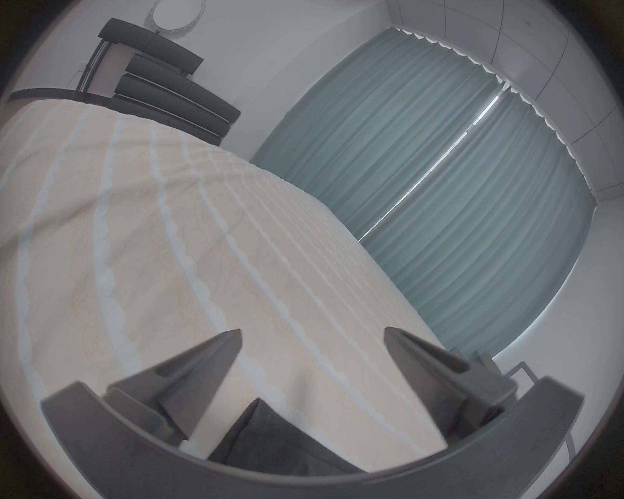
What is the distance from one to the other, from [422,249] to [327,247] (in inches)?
42.62

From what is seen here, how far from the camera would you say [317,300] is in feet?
0.848

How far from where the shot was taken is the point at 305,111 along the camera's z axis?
156.5 centimetres

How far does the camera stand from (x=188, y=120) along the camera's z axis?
3.609ft

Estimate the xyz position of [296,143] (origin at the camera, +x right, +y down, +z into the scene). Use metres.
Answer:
(-0.165, -1.144, 1.639)

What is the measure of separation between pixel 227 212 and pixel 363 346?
31.3 centimetres

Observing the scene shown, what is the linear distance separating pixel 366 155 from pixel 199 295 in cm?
160.3

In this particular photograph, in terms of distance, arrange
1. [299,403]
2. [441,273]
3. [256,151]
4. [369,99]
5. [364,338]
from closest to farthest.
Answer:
[299,403]
[364,338]
[441,273]
[369,99]
[256,151]

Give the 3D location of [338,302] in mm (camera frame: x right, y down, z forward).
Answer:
(50, 98, 302)

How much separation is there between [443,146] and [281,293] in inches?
66.28

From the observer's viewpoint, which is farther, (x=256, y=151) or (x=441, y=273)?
(x=256, y=151)

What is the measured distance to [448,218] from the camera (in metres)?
1.081

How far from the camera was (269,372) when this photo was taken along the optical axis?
0.124 meters

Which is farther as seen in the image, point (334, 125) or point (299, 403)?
point (334, 125)

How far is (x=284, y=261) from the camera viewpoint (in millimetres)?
273

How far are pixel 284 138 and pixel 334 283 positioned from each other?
193.5 cm

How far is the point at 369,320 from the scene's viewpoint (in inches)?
13.44

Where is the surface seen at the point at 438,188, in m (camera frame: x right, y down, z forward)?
(1.013, -0.486, 1.102)

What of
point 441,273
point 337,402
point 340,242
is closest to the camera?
point 337,402

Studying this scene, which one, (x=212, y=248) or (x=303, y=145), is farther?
(x=303, y=145)

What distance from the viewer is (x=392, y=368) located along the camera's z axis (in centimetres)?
25.8

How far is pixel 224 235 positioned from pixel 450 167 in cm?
162.8

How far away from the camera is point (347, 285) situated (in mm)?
396
